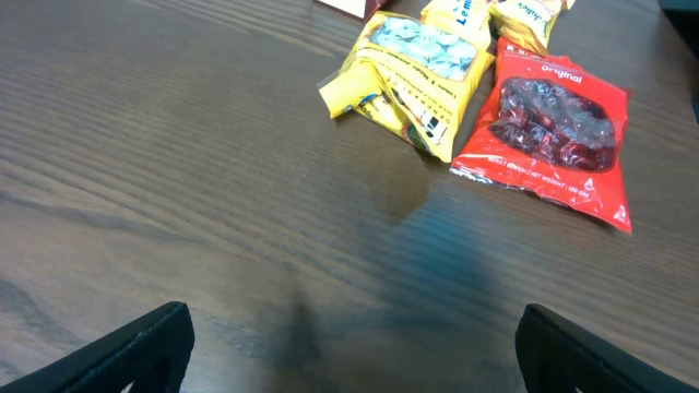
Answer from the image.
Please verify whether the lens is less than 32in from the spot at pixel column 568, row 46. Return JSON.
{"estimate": true}
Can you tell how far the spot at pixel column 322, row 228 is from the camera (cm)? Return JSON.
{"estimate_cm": 21.0}
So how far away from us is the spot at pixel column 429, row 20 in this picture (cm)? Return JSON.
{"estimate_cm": 30.3}
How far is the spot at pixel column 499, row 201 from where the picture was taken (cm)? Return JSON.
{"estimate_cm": 23.4}
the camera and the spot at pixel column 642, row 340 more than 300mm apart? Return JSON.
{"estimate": false}
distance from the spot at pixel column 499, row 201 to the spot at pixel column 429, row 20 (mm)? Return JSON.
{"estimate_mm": 172}
